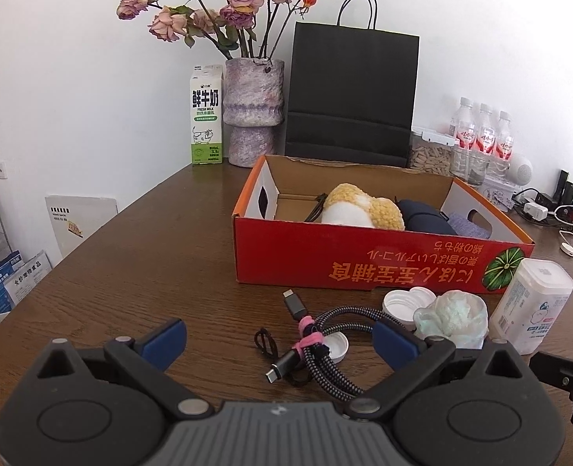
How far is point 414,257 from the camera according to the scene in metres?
0.251

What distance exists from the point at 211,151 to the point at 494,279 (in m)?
0.597

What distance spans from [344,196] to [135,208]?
323 millimetres

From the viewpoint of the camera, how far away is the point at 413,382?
6.5cm

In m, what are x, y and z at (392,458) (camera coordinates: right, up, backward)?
(0.020, -0.041, -0.039)

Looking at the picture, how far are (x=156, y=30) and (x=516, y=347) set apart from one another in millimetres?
671

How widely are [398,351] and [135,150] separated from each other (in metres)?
0.874

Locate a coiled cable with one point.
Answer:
(321,346)

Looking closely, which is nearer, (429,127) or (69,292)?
(69,292)

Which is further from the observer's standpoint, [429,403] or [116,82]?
[116,82]

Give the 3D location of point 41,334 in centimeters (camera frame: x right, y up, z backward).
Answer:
(-22.5, -9.0, -18.6)

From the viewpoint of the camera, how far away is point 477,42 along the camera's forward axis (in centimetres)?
49.1

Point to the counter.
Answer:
(144, 268)

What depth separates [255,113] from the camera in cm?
56.0

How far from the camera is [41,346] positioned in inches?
6.89

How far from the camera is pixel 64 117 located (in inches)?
28.81

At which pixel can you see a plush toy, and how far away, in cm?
[361,211], 30.8 cm

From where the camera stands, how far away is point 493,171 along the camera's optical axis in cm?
58.5

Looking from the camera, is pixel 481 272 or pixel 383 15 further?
pixel 383 15

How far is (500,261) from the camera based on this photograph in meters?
0.250
